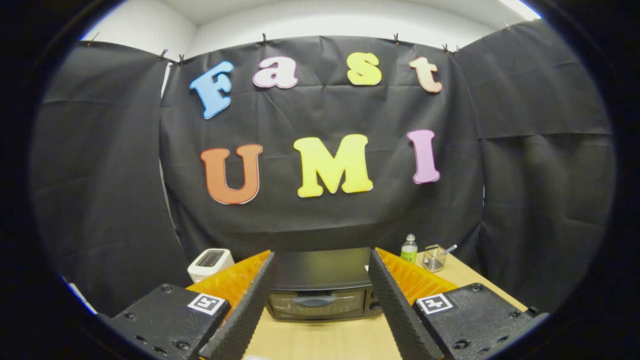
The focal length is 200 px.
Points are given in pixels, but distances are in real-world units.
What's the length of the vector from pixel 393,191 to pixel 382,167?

14.3 centimeters

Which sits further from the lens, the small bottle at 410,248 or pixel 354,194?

Pixel 354,194

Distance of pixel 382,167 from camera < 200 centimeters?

Yes

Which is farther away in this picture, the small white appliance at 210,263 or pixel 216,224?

Pixel 216,224

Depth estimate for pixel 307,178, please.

92.1 centimeters

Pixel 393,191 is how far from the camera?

91.8 centimeters

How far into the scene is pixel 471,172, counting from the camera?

91.9 centimeters

